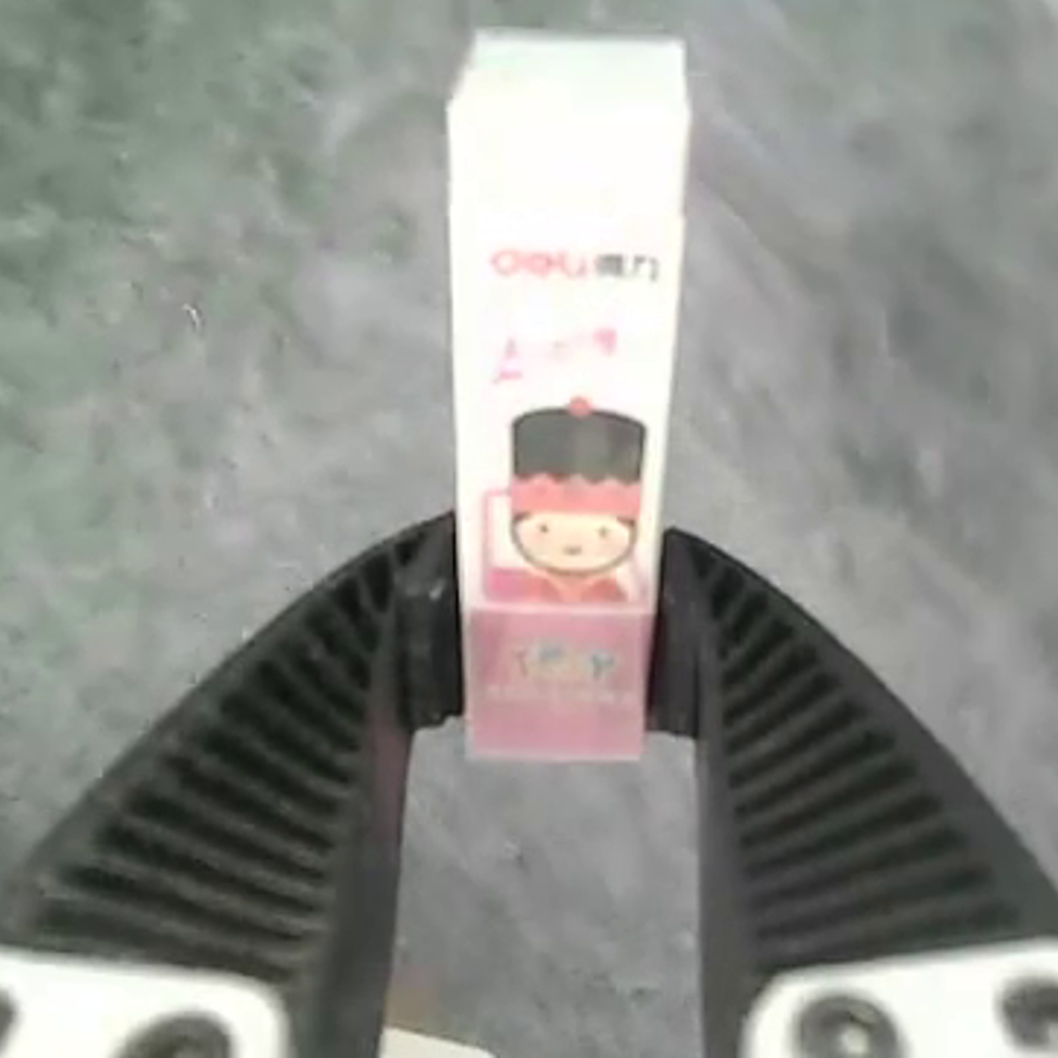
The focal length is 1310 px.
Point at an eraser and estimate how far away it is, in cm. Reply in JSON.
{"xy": [565, 302], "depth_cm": 10.5}
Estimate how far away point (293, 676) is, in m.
0.105
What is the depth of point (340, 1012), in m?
0.082
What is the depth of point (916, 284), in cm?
23.8
